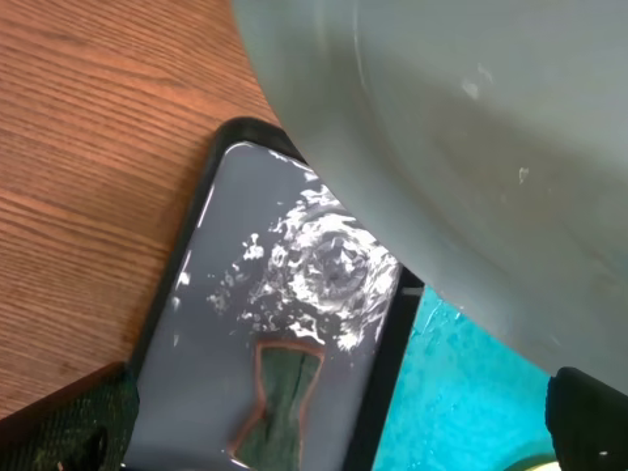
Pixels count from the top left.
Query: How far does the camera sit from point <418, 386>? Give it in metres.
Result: It's roughly 0.358 metres from the lens.
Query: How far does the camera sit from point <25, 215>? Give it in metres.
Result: It's roughly 0.305 metres from the lens.
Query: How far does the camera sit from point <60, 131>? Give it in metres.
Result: It's roughly 0.314 metres from the lens.
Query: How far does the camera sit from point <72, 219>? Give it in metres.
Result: It's roughly 0.311 metres from the lens.
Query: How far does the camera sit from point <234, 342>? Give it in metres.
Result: It's roughly 0.325 metres from the lens.
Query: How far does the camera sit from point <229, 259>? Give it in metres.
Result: It's roughly 0.328 metres from the lens.
